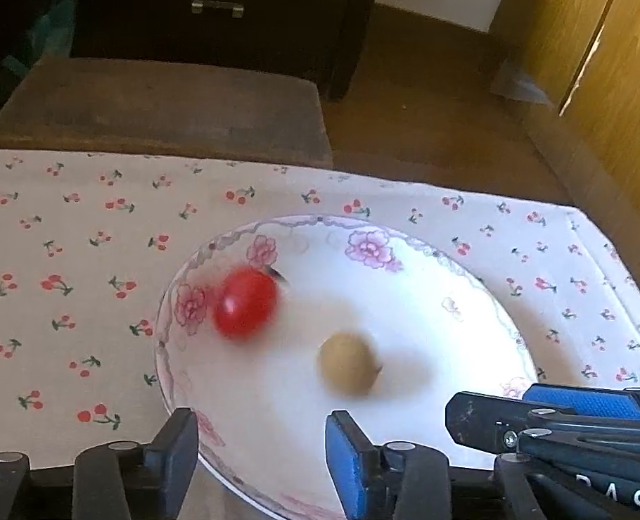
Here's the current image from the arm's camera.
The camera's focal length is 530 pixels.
Q: Between the point at (183,385) and the point at (40,169), what's closest to the camera?
A: point at (183,385)
Q: The point at (636,65) is it farther from camera than the point at (317,466)? (Y/N)
A: Y
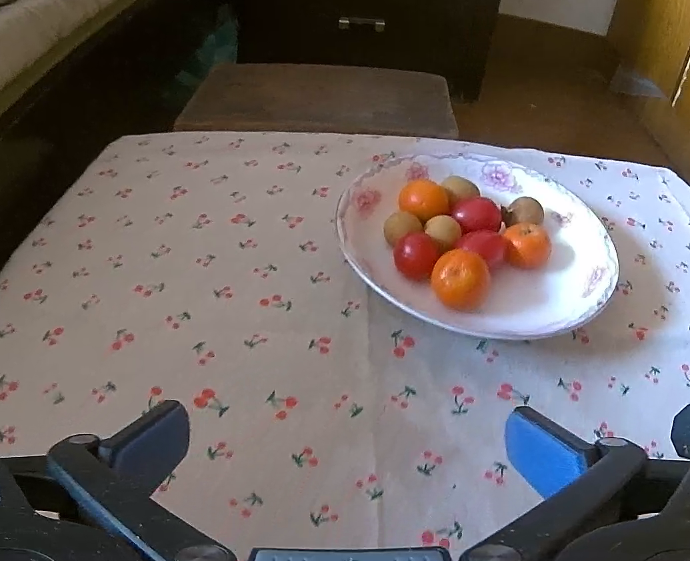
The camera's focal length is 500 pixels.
Q: Between the point at (626,145) and the point at (239,283), what's closest to the camera?
A: point at (239,283)
Q: The point at (394,177) is it farther from camera than the point at (163,393)? (Y/N)
A: Y
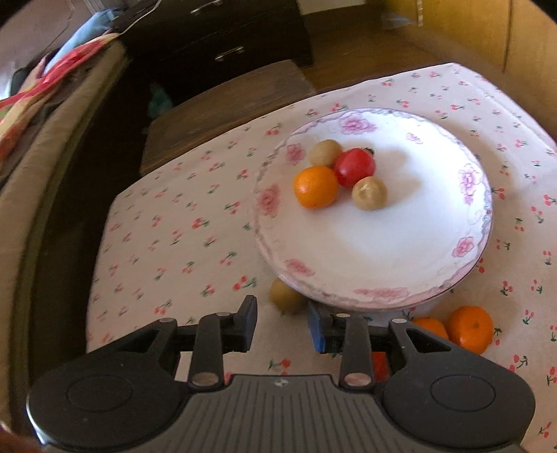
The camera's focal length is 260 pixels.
Q: Between the point at (228,308) and the point at (265,145), what's closest to the camera?
A: point at (228,308)
Q: The point at (317,116) is it farther from camera than the point at (390,197)? (Y/N)
A: Y
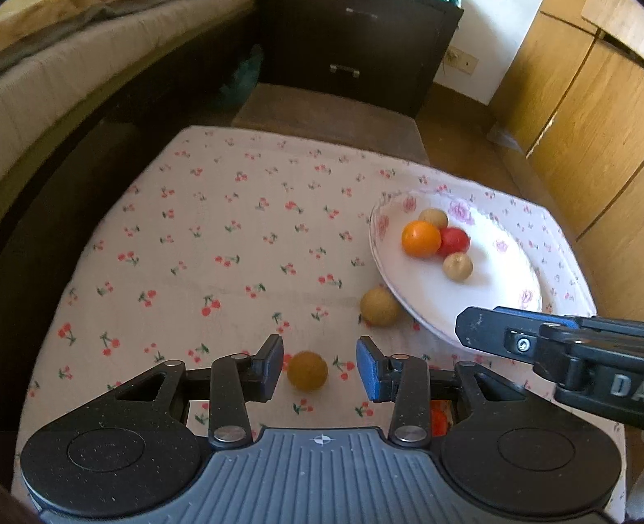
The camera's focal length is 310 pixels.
Q: Between the point at (504,45) and the point at (246,332), what's closest to the camera?
A: point at (246,332)
Q: The point at (179,285) is it farther from camera than the point at (498,303)? (Y/N)
A: N
